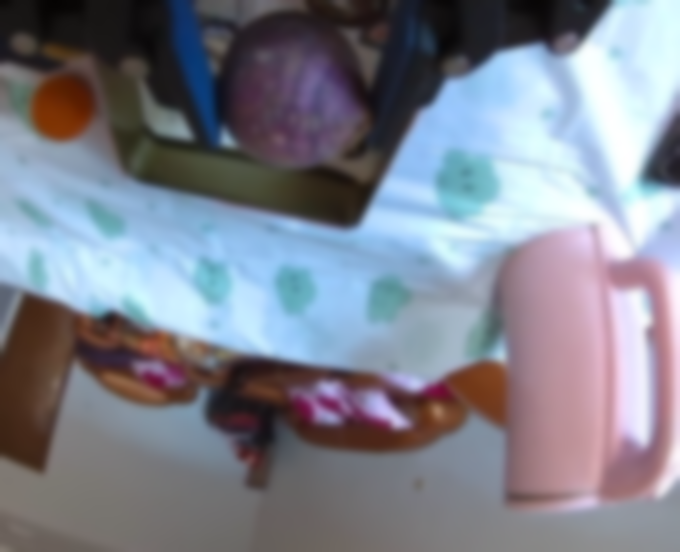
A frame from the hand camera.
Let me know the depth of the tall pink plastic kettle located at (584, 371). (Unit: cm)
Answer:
22.9 cm from the camera.
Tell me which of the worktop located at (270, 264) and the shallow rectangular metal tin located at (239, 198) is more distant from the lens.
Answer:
The more distant is the worktop.
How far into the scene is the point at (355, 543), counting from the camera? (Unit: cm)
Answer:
276.5 cm or so.
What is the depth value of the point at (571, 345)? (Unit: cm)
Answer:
It's roughly 24.3 cm from the lens.
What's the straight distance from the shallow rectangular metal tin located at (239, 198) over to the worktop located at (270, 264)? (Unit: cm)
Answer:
Close to 16.1 cm.
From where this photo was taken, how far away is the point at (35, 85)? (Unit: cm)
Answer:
Roughly 18.3 cm from the viewpoint.
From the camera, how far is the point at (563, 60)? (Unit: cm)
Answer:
Estimated at 14.3 cm.
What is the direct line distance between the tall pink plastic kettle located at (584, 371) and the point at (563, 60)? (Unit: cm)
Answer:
Just about 20.1 cm.
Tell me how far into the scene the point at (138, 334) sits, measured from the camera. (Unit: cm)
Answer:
Its depth is about 219.5 cm.
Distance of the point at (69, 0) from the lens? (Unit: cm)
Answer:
I'd estimate 5.0 cm.
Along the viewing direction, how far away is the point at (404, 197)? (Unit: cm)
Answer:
25.7 cm or so.
